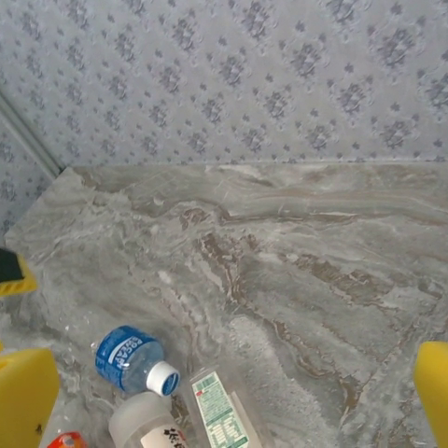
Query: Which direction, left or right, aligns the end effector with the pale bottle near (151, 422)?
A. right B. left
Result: B.
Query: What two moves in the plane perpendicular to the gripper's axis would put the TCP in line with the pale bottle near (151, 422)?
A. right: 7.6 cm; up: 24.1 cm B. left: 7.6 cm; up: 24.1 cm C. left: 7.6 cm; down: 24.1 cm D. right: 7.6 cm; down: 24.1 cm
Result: C.
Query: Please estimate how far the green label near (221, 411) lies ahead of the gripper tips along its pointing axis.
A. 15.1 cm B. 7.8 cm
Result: A.
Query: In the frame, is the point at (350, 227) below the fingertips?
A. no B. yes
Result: A.
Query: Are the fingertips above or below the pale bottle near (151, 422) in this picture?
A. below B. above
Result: B.
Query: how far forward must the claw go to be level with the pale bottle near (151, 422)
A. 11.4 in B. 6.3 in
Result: B.
